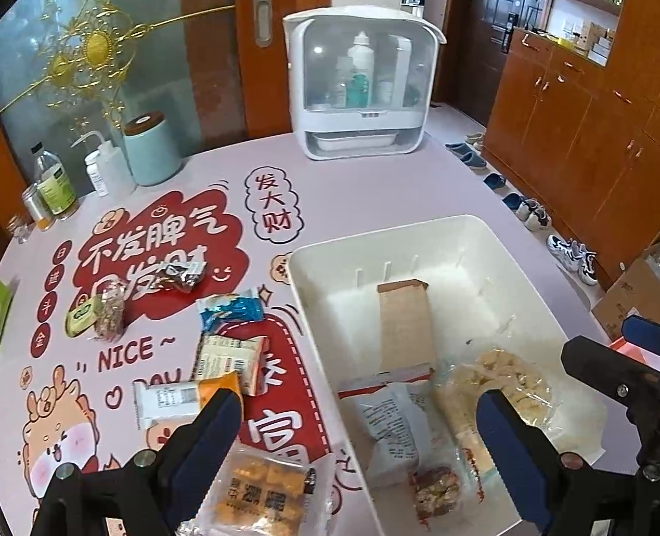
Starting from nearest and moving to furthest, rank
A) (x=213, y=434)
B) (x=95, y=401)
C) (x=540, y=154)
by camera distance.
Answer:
1. (x=213, y=434)
2. (x=95, y=401)
3. (x=540, y=154)

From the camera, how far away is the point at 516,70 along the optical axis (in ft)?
4.851

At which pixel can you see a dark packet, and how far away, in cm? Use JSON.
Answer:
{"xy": [183, 274], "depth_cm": 40.2}

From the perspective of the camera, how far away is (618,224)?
3.714 ft

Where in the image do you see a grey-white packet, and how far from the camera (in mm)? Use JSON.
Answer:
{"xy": [394, 433], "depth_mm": 237}

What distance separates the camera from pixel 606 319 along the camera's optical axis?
111.2cm

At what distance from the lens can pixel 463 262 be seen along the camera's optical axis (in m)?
0.406

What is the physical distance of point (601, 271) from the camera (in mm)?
1288

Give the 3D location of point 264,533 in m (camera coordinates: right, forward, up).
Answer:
(-0.060, 0.192, -0.214)

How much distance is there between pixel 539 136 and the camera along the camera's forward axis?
1.518 m

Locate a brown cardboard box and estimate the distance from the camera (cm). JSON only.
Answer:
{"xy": [404, 328], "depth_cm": 34.0}

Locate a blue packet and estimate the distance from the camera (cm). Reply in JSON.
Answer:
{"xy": [230, 310], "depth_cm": 35.7}

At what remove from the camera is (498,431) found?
0.270 feet

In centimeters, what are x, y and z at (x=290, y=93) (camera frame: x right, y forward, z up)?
(-7.9, 54.3, 33.4)

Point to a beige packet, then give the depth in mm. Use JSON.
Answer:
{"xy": [230, 363], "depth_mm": 320}

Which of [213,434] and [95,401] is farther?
[95,401]

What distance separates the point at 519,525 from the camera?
201mm

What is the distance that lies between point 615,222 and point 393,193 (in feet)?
4.885

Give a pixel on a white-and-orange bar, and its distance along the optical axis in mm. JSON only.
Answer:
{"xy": [186, 396], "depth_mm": 282}

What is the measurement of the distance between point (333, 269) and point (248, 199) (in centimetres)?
24.8

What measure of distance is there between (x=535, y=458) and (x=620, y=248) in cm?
181.1

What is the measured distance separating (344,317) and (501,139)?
2.084 meters

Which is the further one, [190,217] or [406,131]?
[406,131]
